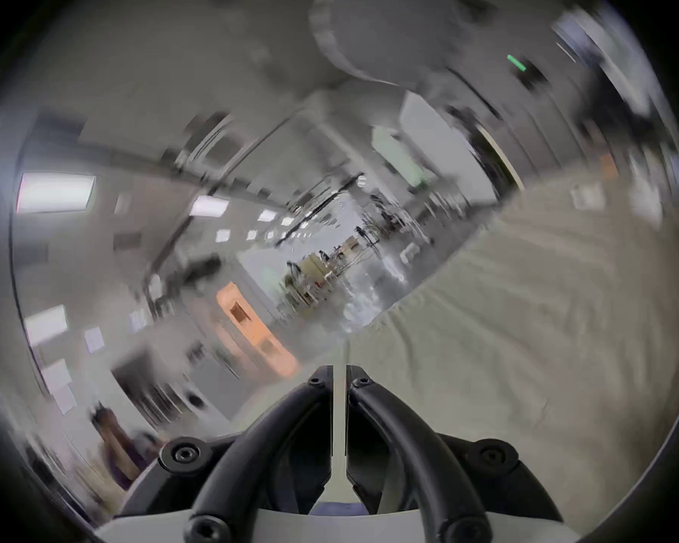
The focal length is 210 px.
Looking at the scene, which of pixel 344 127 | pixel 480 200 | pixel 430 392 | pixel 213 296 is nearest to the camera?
pixel 430 392

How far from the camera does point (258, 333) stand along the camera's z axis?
7.062 m

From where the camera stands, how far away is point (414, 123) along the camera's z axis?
8.682 feet

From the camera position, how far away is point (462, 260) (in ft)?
2.683

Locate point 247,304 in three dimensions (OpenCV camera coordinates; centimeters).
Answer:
(-324.8, 117.2, 703.6)

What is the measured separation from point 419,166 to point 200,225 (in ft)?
23.970

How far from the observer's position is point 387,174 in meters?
5.497

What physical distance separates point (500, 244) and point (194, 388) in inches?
110.69

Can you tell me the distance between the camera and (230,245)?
22.922ft

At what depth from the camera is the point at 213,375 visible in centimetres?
203.8

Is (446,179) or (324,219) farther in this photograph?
(324,219)

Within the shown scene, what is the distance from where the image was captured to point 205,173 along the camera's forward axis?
346.7 cm

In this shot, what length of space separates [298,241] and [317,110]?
4.404 meters

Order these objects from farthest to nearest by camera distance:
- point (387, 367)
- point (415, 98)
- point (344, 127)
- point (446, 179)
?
point (344, 127) > point (446, 179) > point (415, 98) > point (387, 367)

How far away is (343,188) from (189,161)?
5.691 meters

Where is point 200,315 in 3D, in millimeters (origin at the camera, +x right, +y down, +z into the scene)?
(-5075, 1607, 6665)

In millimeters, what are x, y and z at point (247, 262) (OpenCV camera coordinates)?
(-3210, -337, 7079)

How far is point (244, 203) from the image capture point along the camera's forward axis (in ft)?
22.862

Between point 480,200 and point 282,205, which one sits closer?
point 480,200

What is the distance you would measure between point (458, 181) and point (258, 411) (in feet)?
12.043

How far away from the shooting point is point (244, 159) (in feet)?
18.673

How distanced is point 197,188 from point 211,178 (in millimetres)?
1132

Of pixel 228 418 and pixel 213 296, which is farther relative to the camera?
pixel 213 296
